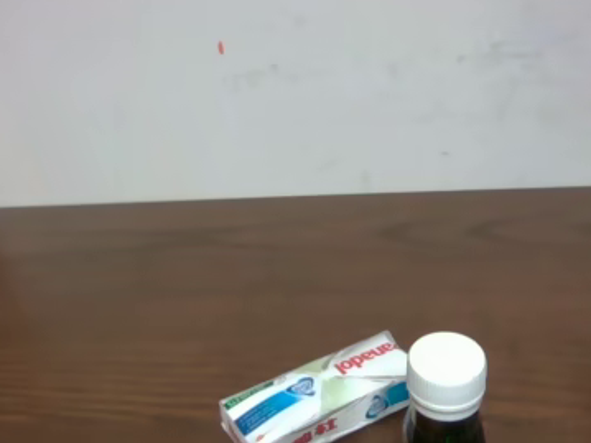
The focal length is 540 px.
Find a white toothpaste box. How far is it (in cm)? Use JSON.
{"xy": [316, 407], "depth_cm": 29.4}
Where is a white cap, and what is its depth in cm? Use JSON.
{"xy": [446, 373], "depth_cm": 19.3}
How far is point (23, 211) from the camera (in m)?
0.67
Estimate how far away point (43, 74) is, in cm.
59.2
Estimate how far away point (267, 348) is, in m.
0.40
